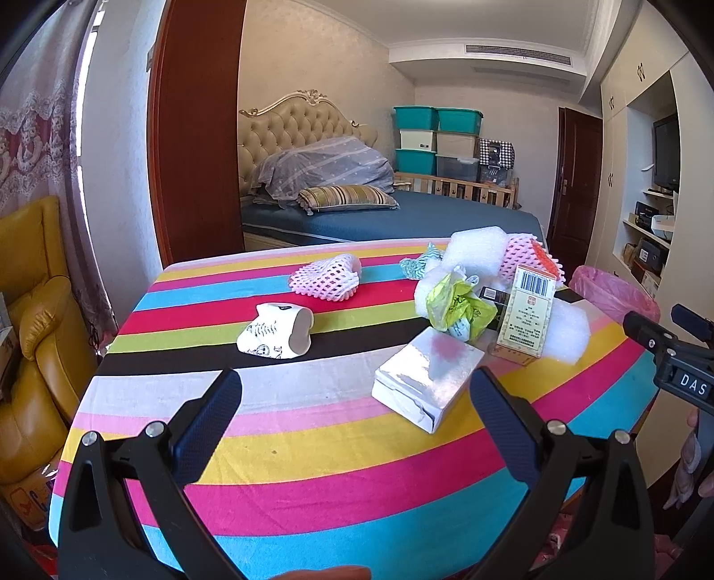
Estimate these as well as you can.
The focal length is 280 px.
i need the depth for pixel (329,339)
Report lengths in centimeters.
31.6
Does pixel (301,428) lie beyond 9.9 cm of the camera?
yes
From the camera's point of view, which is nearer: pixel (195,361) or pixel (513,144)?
pixel (195,361)
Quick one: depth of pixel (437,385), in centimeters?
20.9
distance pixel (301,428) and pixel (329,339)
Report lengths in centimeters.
12.3
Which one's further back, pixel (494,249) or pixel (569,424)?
pixel (494,249)
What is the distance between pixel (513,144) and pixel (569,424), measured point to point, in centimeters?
440.8
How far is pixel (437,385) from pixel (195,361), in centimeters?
25.8
